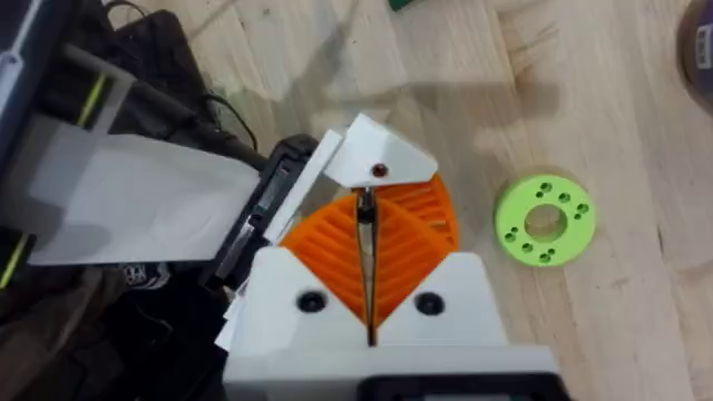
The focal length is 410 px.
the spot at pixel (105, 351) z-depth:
152 cm.
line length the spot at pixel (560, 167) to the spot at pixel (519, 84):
9 cm.
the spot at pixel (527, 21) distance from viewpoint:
36 cm.
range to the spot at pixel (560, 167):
38 cm.
